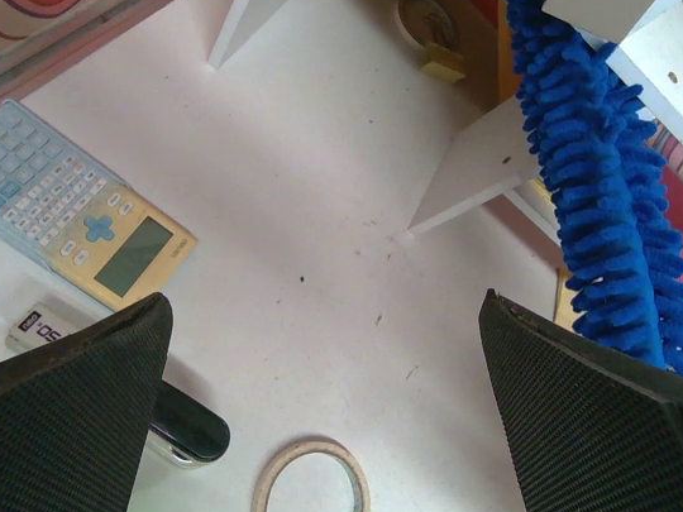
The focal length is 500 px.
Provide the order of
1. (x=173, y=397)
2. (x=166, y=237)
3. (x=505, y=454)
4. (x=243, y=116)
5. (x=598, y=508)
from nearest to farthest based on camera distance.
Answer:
(x=598, y=508) < (x=173, y=397) < (x=166, y=237) < (x=243, y=116) < (x=505, y=454)

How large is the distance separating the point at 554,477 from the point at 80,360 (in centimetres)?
9.7

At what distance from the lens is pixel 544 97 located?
29.5 centimetres

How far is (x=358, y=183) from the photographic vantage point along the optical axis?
1.577 feet

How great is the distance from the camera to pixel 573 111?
287 mm

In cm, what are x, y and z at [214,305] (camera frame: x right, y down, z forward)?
(-9.7, 3.8, 37.8)

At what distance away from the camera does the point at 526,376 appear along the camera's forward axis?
4.52 inches

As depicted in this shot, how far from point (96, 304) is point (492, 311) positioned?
289 millimetres

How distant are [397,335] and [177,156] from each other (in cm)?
24.6

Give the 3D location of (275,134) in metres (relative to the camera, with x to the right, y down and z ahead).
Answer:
(-0.061, -0.111, 0.449)

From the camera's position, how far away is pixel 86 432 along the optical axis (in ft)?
0.32

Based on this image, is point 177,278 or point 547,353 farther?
point 177,278

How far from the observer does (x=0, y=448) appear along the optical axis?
0.07 meters

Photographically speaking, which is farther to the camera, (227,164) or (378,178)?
(378,178)

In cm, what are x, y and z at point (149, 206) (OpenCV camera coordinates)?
(-14.2, -3.6, 36.2)

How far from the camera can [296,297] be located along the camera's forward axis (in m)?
0.41

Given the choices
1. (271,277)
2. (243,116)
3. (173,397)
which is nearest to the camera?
(173,397)

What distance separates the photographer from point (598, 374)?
0.09m

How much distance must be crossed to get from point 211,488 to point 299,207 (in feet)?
0.76

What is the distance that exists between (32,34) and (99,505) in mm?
430

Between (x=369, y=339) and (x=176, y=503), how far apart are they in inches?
7.73

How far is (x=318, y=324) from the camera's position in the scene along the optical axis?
1.369 ft
